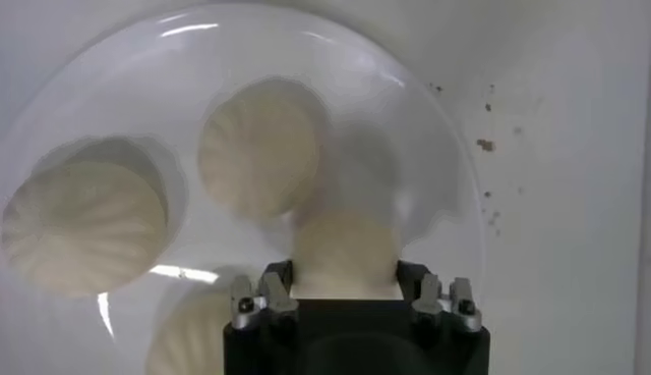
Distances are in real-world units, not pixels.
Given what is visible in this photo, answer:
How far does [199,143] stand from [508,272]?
0.254 metres

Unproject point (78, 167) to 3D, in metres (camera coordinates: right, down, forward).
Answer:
(-0.142, -0.012, 0.187)

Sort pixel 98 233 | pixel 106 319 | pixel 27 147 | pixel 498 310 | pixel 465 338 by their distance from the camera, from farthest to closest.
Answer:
pixel 498 310
pixel 106 319
pixel 27 147
pixel 98 233
pixel 465 338

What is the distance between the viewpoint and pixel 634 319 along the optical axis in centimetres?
28.3

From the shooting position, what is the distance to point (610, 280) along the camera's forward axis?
11.03 inches

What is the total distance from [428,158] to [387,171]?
33 millimetres

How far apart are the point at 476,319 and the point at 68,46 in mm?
292

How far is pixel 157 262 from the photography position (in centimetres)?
22.5

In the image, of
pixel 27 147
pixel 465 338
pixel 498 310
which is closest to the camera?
pixel 465 338

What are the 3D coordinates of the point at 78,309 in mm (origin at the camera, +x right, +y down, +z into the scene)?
(-166, 79, 218)

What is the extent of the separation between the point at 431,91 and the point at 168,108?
7.52 inches

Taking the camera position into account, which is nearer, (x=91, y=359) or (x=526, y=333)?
(x=91, y=359)

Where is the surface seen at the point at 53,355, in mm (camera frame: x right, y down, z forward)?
(-180, 108, 215)

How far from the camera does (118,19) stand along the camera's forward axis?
0.733 ft

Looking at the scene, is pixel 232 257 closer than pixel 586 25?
Yes

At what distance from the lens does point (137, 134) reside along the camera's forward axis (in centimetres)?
22.0

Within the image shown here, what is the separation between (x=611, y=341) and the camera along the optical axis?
11.02 inches

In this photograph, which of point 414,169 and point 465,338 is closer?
point 465,338

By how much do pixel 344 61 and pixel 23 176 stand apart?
216mm

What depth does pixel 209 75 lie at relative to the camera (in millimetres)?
223

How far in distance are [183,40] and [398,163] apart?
16.8 centimetres

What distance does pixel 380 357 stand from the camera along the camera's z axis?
123 mm

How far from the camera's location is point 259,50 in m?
0.225
